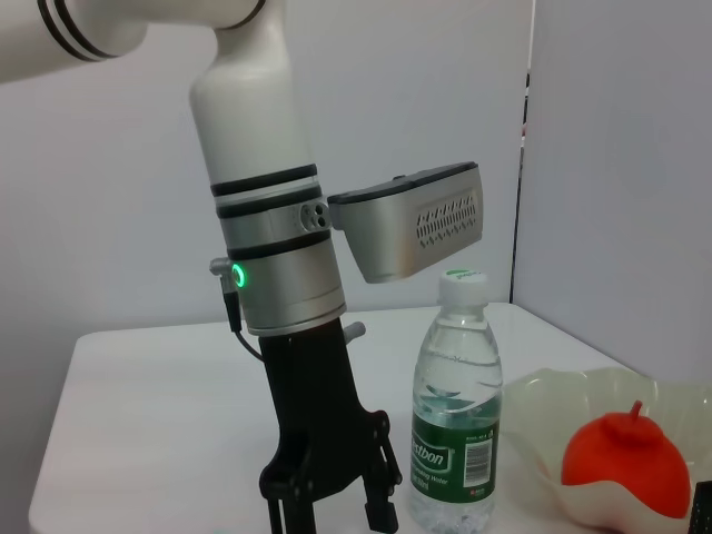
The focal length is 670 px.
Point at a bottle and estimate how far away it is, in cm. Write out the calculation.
Pixel: (451, 412)
Edges: (412, 400), (500, 403)
Apparent size = √((500 - 412)² + (403 - 400)²) = 88 px
Actual size ≈ 5.8 cm
Distance = focal length · actual size / apparent size = 670 · 5.8 / 88 = 44.2 cm
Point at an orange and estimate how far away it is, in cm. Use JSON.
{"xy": [624, 466], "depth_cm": 46.4}
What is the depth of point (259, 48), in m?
0.347
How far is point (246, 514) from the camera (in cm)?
48.3
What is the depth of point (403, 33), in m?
0.870
